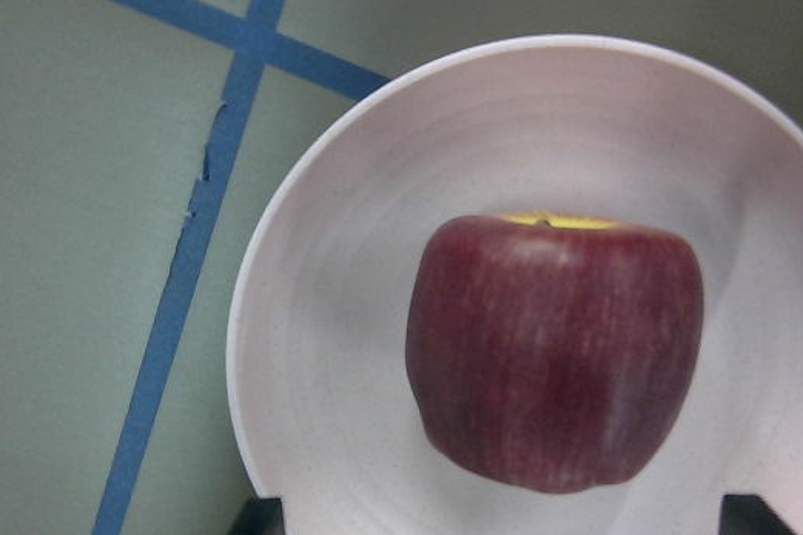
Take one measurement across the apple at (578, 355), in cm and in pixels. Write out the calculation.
True size ≈ 7.0 cm
Edge pixels: (407, 334), (692, 370)
Size in pixels = √((692 - 407)² + (370 - 334)²) = 287 px
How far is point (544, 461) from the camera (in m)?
0.164
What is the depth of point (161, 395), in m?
0.251
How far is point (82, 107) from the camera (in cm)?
22.6
